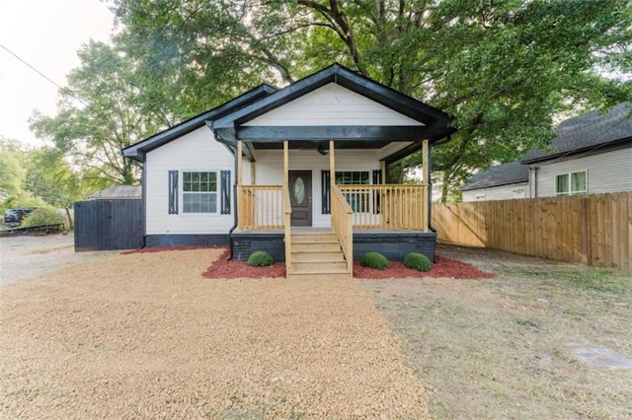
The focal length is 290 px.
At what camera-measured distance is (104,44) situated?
2067 cm

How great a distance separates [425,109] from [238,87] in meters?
8.88

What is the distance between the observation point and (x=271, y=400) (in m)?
2.18

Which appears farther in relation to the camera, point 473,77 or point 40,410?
point 473,77

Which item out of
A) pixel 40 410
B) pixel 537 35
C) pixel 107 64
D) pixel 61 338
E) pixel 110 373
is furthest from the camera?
pixel 107 64

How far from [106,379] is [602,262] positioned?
984 centimetres

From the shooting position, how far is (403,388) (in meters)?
2.30

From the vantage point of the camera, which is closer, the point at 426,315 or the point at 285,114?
the point at 426,315

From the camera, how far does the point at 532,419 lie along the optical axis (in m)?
1.98

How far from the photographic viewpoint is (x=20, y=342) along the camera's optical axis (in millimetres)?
3162

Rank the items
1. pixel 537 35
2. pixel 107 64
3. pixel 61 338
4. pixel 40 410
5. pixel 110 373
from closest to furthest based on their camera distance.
pixel 40 410 → pixel 110 373 → pixel 61 338 → pixel 537 35 → pixel 107 64

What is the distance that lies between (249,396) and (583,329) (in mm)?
3918

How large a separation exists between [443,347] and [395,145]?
662 cm

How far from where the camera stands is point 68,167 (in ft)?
78.0

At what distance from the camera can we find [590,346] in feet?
10.1

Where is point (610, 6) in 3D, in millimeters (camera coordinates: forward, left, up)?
(5996, -6040, 4179)

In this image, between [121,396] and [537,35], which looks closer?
[121,396]

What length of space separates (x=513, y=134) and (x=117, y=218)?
1295 centimetres

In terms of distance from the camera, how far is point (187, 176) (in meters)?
10.4

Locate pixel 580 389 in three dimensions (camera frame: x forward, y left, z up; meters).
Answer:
(2.32, -2.10, -1.43)

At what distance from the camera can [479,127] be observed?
926cm

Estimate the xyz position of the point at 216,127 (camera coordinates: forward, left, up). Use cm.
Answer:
(715, 243, 202)

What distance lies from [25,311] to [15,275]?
3.65 m
